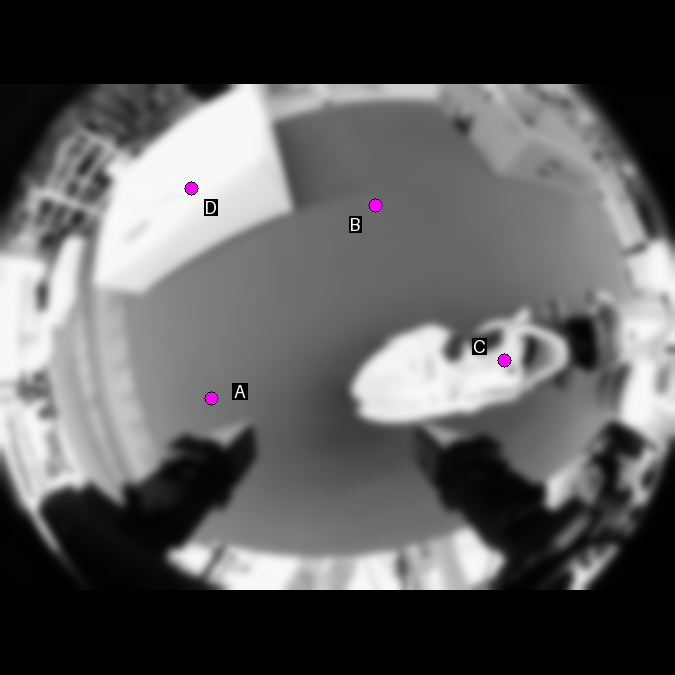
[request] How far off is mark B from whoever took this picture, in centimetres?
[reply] 29.0
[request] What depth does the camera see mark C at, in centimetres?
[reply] 18.2
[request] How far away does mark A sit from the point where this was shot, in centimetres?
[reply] 33.2
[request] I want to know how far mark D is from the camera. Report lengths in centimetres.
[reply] 17.3
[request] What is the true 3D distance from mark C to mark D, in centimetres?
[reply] 39.8
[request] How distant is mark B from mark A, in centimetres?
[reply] 41.2
